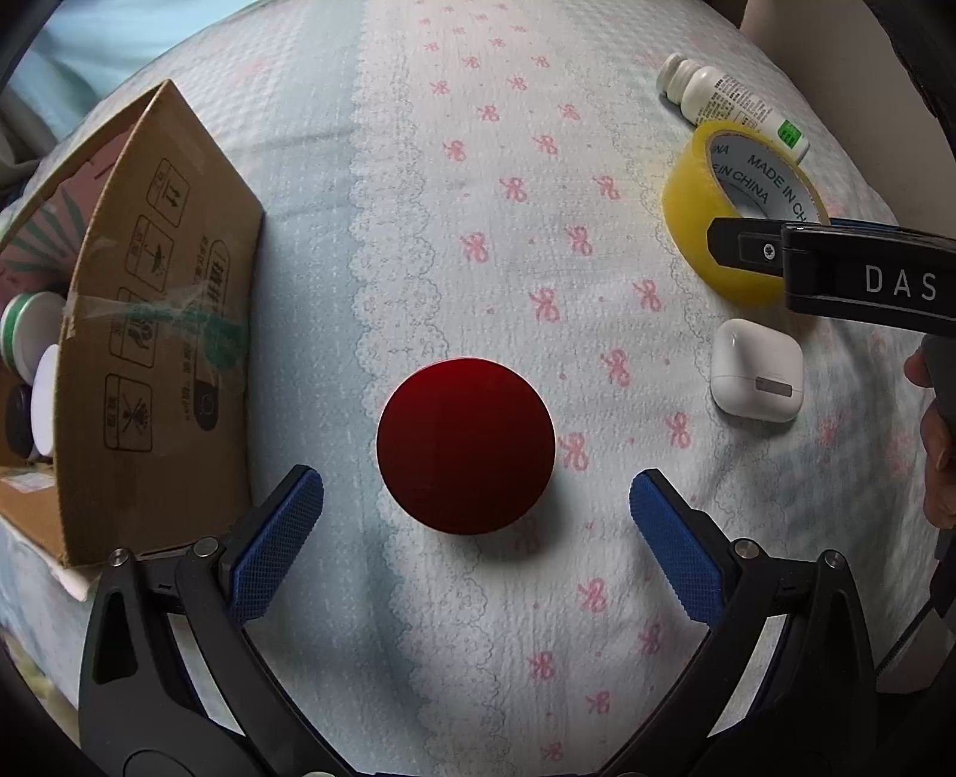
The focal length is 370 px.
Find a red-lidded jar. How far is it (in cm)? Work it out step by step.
Position in the image: (465, 446)
Edges: (378, 461), (554, 432)
Size in pixels = √((554 − 378)² + (461 − 432)²) = 178 px
True size ≈ 5.2 cm
Depth = focal length × true size / size in pixels = 370 × 5.2 / 178 = 10.8 cm
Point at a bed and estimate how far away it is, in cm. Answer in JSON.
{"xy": [418, 148], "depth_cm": 16.8}
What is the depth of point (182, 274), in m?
0.10
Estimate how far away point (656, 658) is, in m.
0.11
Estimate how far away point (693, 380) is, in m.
0.14
